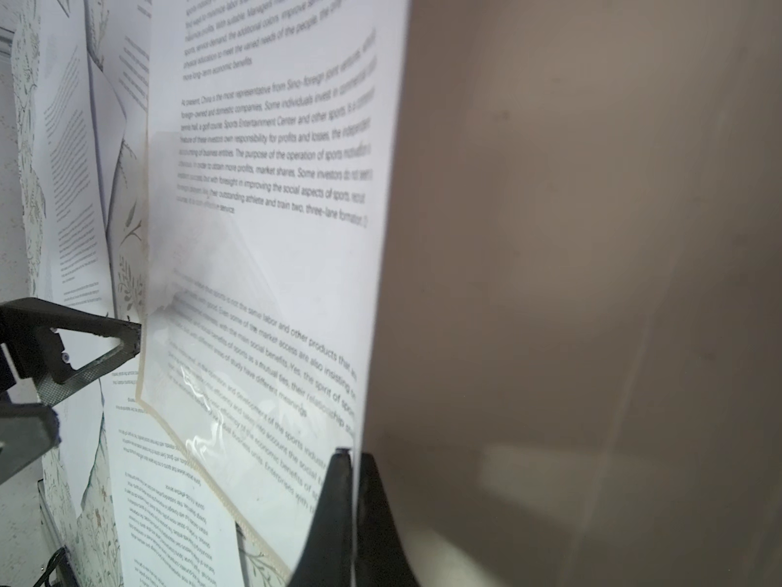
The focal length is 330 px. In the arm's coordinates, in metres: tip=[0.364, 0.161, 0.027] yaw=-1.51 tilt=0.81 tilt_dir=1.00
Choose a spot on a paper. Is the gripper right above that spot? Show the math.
Paper: pixel (273, 92)
Spot straight below the gripper: (366, 461)
Offset right in the picture ≈ -0.033 m
Offset up in the picture ≈ 0.111 m
Picture right, in the arm's axes = (cos(yaw), sin(yaw)) = (cos(-1.51), sin(-1.51)) = (0.061, -0.998)
Picture up, in the arm's axes = (-sin(yaw), cos(yaw)) = (0.998, 0.061)
Move = offset right × picture right + offset up × picture up = -0.033 × (0.061, -0.998) + 0.111 × (0.998, 0.061) = (0.109, 0.040) m
New position = tip + move = (0.364, 0.161) + (0.109, 0.040) = (0.473, 0.201) m
Length of the move = √(0.109² + 0.040²) = 0.116 m
Lined up (within 0.02 m)? 0.116 ≥ 0.02, so no
